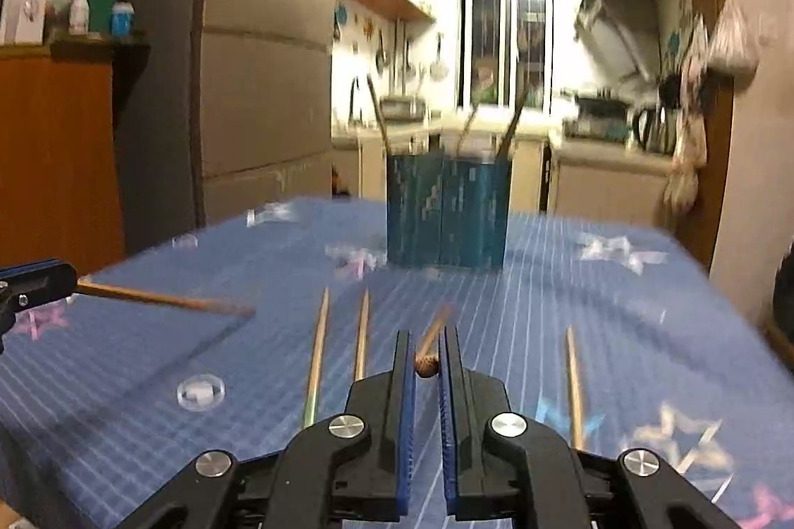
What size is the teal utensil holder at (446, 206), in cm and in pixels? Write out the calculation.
Real span ≈ 14.3 cm
Edges: (387, 208), (507, 213)
Span in the image = sqrt((507 - 387)^2 + (213 - 208)^2) = 120 px
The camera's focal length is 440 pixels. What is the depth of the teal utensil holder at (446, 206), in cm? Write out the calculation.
Distance = focal length * real span / span in the image = 440 * 14.3 / 120 = 52.4 cm
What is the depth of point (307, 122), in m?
1.243
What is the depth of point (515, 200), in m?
3.089
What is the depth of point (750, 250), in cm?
118.6
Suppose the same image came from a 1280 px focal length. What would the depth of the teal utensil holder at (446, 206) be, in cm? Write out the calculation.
Distance = focal length * real span / span in the image = 1280 * 14.3 / 120 = 152.5 cm
